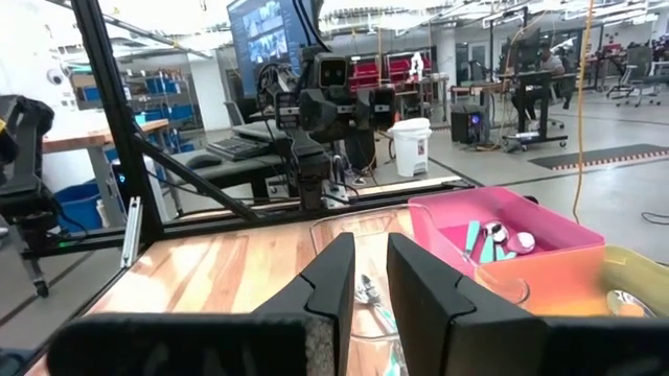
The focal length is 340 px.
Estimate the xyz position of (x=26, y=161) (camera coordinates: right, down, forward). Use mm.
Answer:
(-659, -65, 705)

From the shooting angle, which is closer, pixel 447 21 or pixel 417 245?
pixel 417 245

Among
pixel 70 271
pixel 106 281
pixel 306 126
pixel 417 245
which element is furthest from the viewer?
pixel 70 271

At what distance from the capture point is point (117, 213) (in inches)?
87.47

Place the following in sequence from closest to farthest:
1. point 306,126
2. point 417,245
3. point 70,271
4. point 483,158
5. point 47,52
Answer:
1. point 417,245
2. point 306,126
3. point 70,271
4. point 47,52
5. point 483,158

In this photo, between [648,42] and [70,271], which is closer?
[70,271]

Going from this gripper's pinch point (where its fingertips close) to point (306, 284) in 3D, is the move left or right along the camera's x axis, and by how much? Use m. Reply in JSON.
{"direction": "left", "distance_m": 0.017}

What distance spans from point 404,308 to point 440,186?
2.605ft

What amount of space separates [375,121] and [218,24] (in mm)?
5231

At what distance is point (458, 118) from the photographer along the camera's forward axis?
17.465 feet

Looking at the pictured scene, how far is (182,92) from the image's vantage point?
4.93m

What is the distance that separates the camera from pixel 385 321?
1.380 ft

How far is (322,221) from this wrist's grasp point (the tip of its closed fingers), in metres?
0.66

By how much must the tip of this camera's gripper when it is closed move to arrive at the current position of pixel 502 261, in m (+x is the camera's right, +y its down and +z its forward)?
(0.182, 0.064, 0.287)

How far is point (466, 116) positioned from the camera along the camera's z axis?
517.6cm

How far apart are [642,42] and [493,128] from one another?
2.67m

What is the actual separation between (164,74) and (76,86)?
126.1cm

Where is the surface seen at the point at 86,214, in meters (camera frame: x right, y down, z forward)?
(-1.677, 0.151, 2.220)

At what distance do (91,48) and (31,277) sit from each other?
2.62 m

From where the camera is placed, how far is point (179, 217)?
854mm

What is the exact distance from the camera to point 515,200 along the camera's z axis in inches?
23.86

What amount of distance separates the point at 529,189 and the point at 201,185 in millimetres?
3260

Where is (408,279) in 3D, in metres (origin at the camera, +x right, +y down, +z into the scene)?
(0.017, 0.021, 0.081)

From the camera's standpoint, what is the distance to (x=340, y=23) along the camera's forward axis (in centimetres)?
516.6

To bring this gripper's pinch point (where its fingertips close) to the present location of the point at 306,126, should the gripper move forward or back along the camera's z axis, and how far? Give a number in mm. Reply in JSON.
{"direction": "forward", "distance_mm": 388}

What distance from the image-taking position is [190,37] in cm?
482.2

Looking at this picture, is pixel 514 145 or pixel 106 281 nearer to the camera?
pixel 106 281
